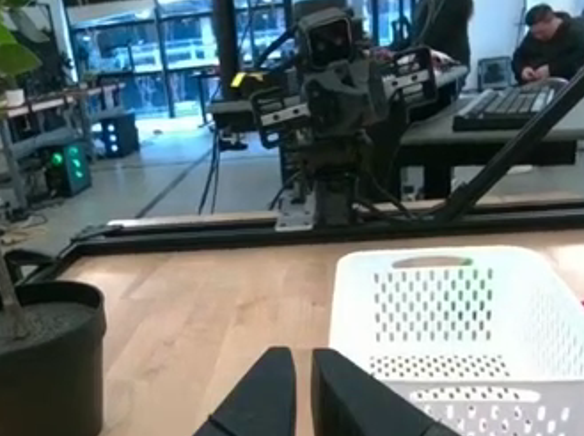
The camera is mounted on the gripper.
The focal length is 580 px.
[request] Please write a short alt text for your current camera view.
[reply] A robot gripper over a wooden work surface in a bright robotics workspace.
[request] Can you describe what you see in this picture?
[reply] I see a light wooden tabletop with a white perforated basket on the right and a plant in a black pot on the left, with black robotic equipment, large windows and people in the room behind.
[request] Tool tip moves 400 mm along its heading. Still short of the potted leafy plant at (18,371) afterwards? Return a boolean.
[reply] false
[request] Sideways, where's the potted leafy plant at (18,371) compared to the fingertips?
[reply] 152 mm left
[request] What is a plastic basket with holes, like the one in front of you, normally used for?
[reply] It is normally used for storing or carrying things, such as laundry or household items.
